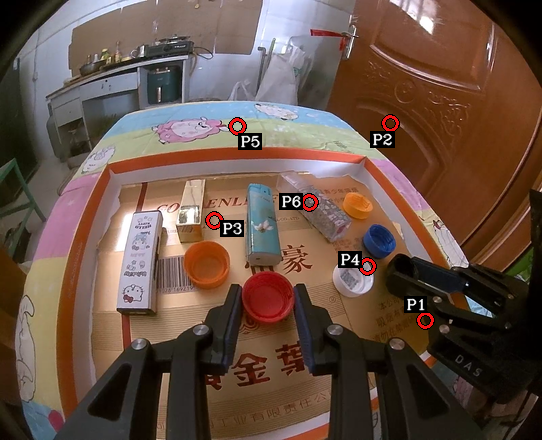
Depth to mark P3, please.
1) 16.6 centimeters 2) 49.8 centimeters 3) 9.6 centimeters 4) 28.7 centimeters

1)

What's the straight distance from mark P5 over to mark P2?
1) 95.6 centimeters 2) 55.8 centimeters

2)

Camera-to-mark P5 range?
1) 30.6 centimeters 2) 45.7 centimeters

1)

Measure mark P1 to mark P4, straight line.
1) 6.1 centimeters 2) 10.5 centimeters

1)

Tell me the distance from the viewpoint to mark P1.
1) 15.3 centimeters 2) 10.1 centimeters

2)

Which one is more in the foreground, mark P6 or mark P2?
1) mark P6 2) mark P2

1)

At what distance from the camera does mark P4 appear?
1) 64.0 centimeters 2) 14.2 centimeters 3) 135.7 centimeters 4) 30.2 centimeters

2)

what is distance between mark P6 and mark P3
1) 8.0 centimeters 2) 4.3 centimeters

1)

